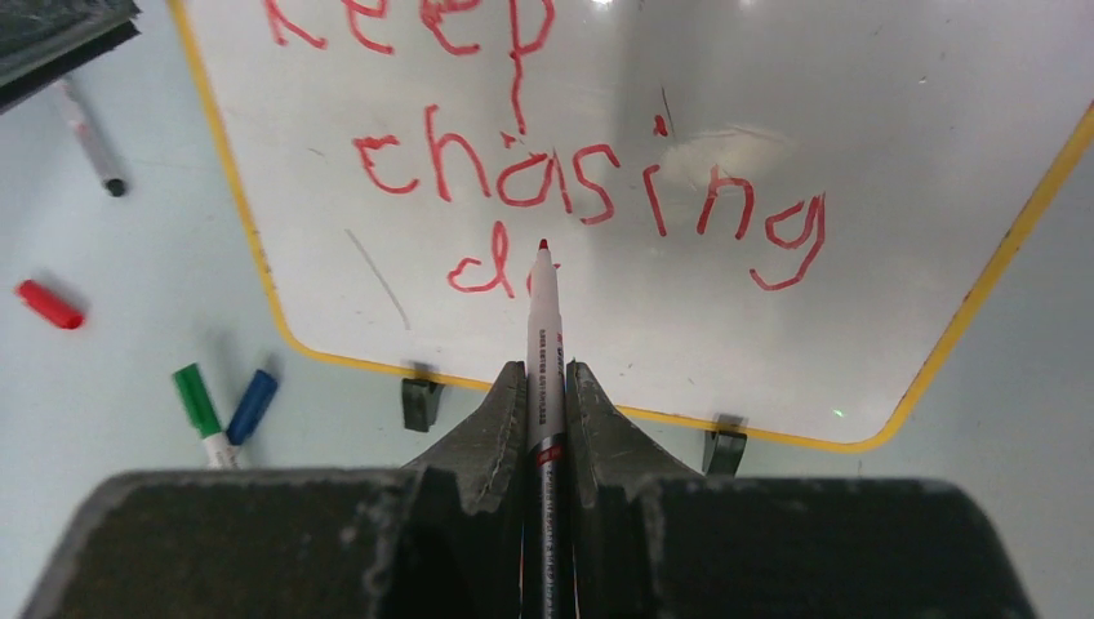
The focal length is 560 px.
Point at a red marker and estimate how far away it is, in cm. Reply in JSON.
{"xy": [47, 303], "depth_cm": 33.3}
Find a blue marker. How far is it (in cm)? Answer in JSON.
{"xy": [259, 392], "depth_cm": 30.8}
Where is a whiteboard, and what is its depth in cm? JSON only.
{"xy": [769, 160], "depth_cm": 19.3}
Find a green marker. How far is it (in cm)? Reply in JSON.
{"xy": [187, 377], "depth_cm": 29.6}
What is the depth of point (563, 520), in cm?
9.9
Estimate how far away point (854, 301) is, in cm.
22.2
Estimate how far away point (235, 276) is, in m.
0.333
